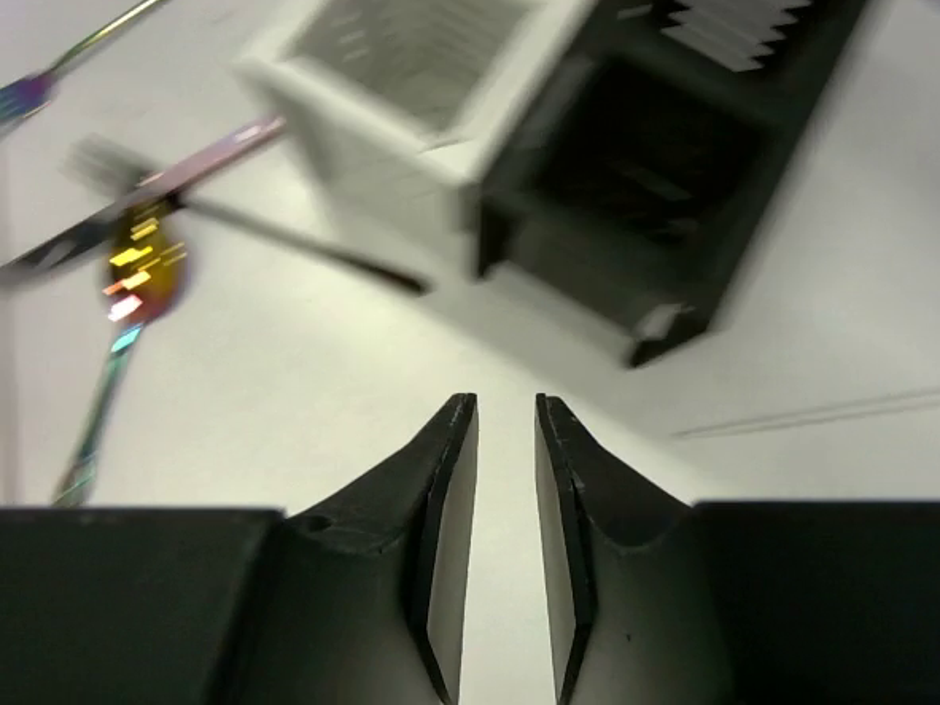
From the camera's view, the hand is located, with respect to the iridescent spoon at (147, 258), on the right.
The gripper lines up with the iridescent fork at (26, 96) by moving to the left.
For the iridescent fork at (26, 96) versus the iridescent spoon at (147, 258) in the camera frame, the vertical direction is up.
